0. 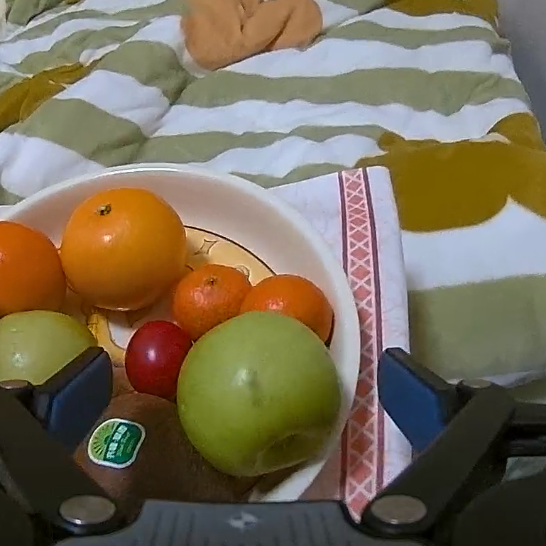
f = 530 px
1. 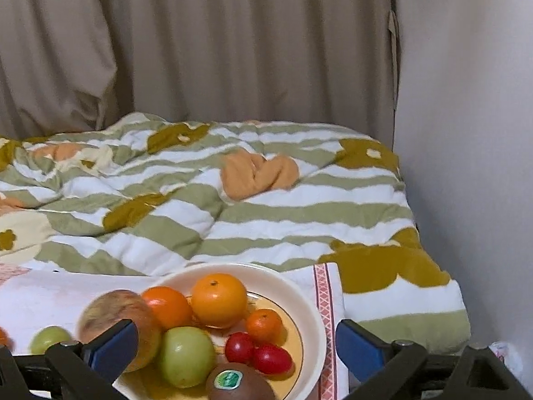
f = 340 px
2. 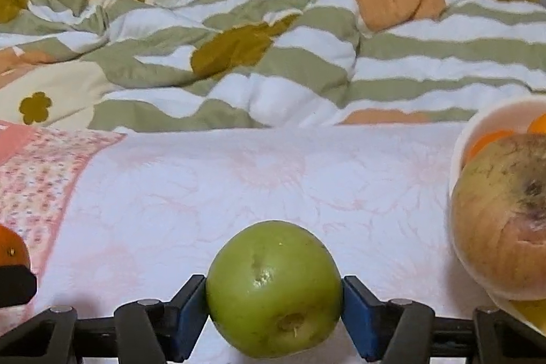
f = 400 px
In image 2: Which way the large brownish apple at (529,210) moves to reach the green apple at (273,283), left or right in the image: left.
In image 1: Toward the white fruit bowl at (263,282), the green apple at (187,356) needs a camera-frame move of 7.1 centimeters right, 5.3 centimeters up and 9.5 centimeters forward.
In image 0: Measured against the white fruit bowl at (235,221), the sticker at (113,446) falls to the left in the image.
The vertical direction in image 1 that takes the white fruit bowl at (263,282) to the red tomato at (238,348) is down.
